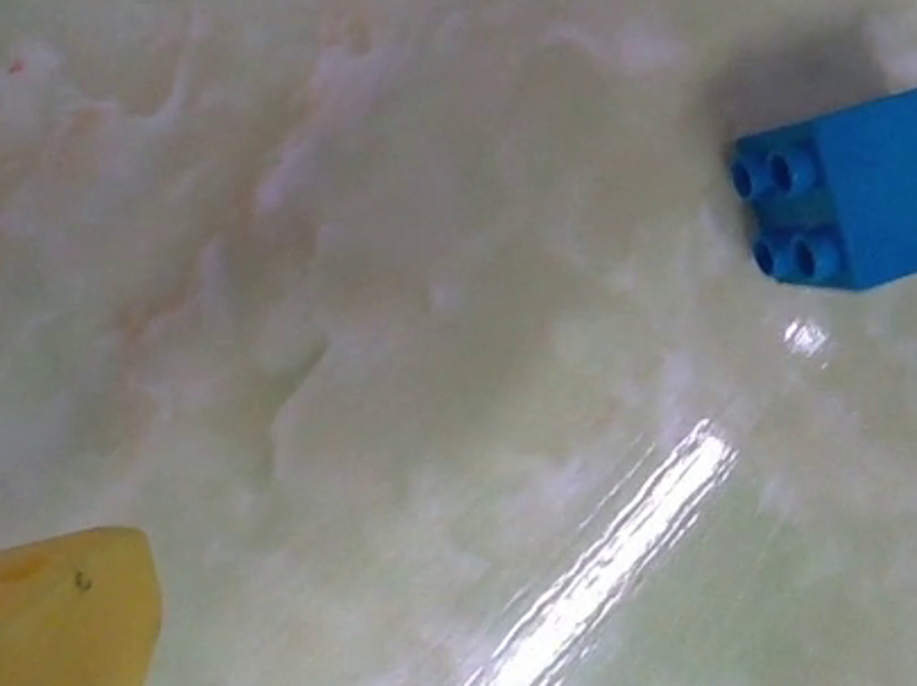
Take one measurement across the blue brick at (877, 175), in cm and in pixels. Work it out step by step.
Physical size ~ 3.1 cm
Edge pixels: (858, 107), (905, 275)
Apparent size = sqrt((905 - 858)**2 + (275 - 107)**2) = 174 px
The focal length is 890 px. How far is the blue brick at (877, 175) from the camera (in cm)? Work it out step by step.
Distance = focal length * physical size / apparent size = 890 * 3.1 / 174 = 15.9 cm
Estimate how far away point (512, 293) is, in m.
0.175
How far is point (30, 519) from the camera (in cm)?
15.7
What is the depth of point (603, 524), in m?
0.179
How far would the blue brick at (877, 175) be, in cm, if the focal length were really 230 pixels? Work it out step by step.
Distance = focal length * physical size / apparent size = 230 * 3.1 / 174 = 4.1 cm
